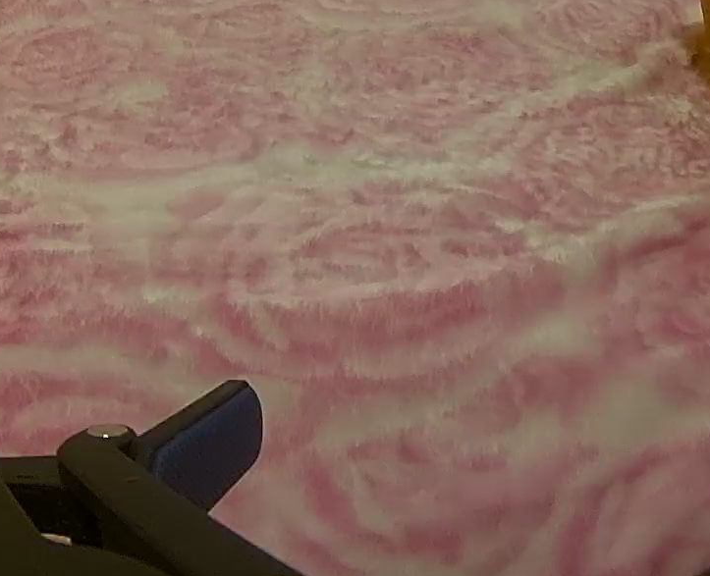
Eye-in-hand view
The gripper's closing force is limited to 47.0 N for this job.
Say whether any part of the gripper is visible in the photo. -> Yes, part of the gripper is visible.
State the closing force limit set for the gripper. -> 47.0 N
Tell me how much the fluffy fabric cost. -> I can't tell its price from a photo.
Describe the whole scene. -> A fluffy pink and cream fabric with a swirling pattern fills most of the view. A dark gripper with a blue pad reaches in from the lower left, and part of an orange-brown object shows at the upper right edge.
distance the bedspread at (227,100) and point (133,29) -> about 110 mm
